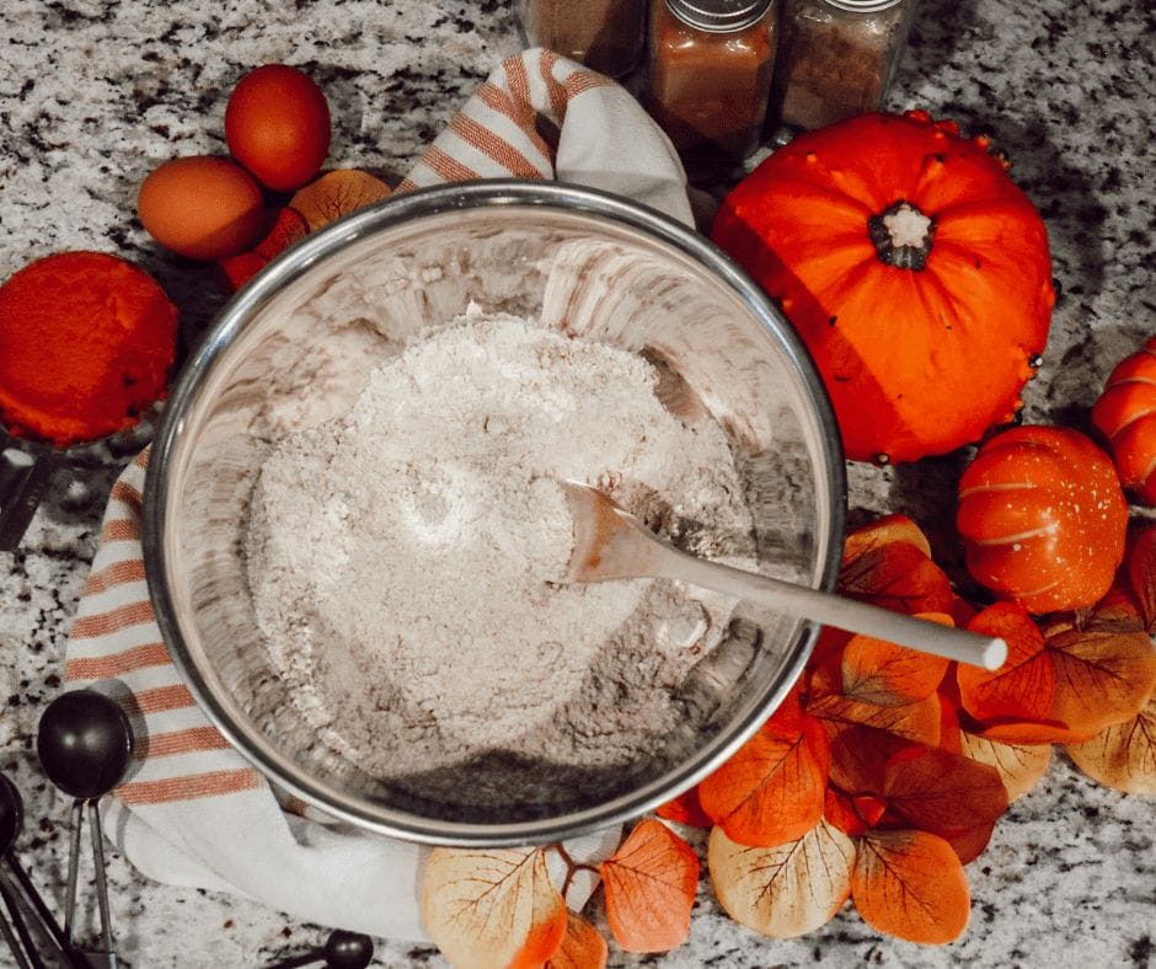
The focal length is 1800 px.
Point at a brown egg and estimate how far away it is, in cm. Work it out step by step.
Pixel: (202, 207)
Opposite edges: (137, 194), (265, 219)
Apparent size = √((265 - 137)² + (219 - 194)²) = 130 px
True size ≈ 5.6 cm
Distance = focal length · true size / apparent size = 1800 · 5.6 / 130 = 77.5 cm
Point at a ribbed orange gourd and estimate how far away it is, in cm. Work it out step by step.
Pixel: (899, 277)
Opposite edges: (813, 132), (990, 424)
Apparent size = √((990 - 813)² + (424 - 132)²) = 341 px
True size ≈ 14.1 cm
Distance = focal length · true size / apparent size = 1800 · 14.1 / 341 = 74.4 cm
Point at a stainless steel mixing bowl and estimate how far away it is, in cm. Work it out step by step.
Pixel: (331, 363)
Opposite edges: (144, 555), (818, 378)
Apparent size = √((818 - 144)² + (555 - 378)²) = 697 px
True size ≈ 27.9 cm
Distance = focal length · true size / apparent size = 1800 · 27.9 / 697 = 72.1 cm
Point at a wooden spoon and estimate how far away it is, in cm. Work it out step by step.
Pixel: (658, 558)
Opposite edges: (577, 529), (1001, 662)
Apparent size = √((1001 - 577)² + (662 - 529)²) = 444 px
True size ≈ 17.1 cm
Distance = focal length · true size / apparent size = 1800 · 17.1 / 444 = 69.3 cm
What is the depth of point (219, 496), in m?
0.739
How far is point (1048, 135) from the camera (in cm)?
83.7
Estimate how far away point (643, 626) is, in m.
0.742
